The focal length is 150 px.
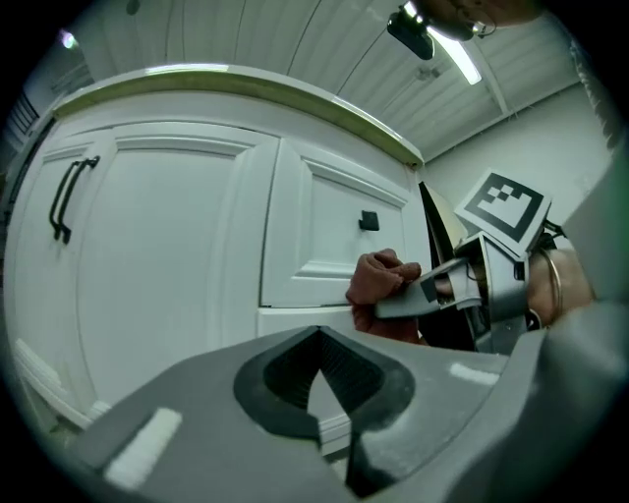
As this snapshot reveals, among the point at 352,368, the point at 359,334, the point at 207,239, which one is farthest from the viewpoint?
the point at 207,239

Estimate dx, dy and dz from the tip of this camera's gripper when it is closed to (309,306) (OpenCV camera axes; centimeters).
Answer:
(-1.5, 0.8, 4.9)

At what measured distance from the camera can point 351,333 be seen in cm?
9.5

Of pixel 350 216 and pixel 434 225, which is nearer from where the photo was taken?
pixel 350 216

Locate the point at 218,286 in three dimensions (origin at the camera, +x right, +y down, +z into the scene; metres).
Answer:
(-0.094, 0.034, 0.127)

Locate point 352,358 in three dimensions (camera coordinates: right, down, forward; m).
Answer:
(0.020, 0.058, 0.069)

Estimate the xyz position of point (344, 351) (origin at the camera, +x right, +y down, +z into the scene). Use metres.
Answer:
(0.017, 0.058, 0.076)

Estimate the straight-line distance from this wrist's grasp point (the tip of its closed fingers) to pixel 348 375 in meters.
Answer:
0.05

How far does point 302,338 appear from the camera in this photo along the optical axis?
0.09 m

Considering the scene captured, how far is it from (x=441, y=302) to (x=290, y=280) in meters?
0.14

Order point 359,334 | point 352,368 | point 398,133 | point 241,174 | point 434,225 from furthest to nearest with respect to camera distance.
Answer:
point 398,133 > point 434,225 > point 241,174 > point 359,334 > point 352,368

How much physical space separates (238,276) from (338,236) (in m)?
0.13

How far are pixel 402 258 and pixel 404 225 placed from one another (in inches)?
2.72

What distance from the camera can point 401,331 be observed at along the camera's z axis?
0.415 ft

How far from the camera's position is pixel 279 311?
14.3 centimetres

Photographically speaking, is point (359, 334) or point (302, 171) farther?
point (302, 171)

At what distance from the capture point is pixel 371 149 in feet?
0.87

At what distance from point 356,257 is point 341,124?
0.26 m

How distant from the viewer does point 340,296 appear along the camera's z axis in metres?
0.18

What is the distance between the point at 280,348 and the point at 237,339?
0.276 ft

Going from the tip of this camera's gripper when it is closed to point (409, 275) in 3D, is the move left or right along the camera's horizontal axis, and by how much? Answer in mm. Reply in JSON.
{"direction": "right", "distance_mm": 76}

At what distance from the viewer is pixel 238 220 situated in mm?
145

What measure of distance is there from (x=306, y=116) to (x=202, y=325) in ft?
1.13

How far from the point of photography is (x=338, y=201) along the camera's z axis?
0.21 m

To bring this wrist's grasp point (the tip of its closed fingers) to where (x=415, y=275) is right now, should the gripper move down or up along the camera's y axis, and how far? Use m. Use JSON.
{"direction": "up", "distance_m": 0.031}

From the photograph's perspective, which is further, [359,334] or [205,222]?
[205,222]

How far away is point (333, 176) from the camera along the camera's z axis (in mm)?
206
